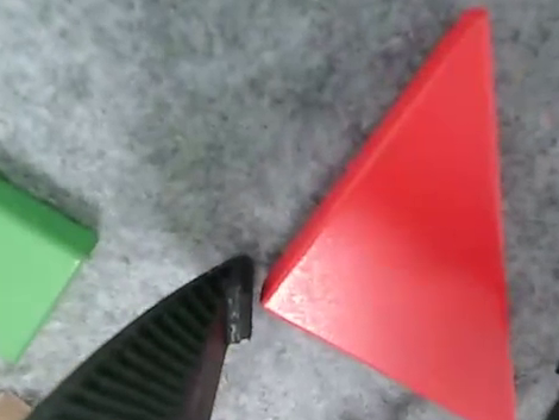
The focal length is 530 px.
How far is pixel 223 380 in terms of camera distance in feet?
0.43

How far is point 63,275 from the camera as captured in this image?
0.11 meters

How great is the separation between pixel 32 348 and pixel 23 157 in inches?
1.93

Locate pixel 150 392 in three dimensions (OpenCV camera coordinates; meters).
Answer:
(-0.021, 0.030, 0.090)

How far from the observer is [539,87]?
9.5 cm

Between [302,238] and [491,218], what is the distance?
38 millimetres

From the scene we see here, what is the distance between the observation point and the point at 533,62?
93 millimetres

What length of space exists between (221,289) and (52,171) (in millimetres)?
42

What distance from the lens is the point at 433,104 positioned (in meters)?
0.10

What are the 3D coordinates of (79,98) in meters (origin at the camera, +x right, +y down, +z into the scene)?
(-0.038, -0.021, 0.103)

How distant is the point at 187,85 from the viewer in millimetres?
100

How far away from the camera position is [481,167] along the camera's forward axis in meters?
0.10

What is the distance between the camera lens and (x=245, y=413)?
0.14 metres

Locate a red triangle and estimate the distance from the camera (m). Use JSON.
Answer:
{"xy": [421, 248], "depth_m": 0.111}

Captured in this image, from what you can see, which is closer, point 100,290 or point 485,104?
point 485,104

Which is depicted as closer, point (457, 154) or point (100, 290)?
point (457, 154)

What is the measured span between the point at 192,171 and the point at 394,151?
40 mm
